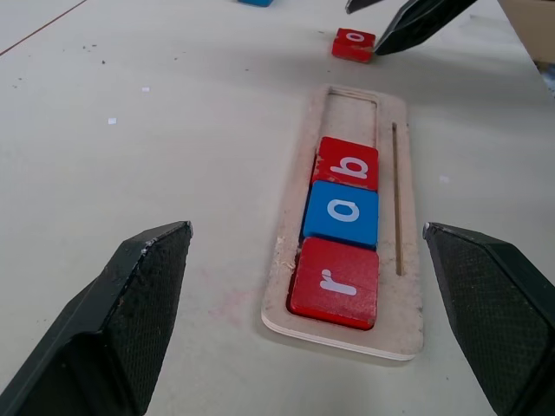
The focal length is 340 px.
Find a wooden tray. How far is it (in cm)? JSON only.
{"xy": [367, 117], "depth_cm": 21.3}
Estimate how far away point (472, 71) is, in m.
0.276
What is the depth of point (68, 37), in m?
0.253
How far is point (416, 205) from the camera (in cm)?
17.2
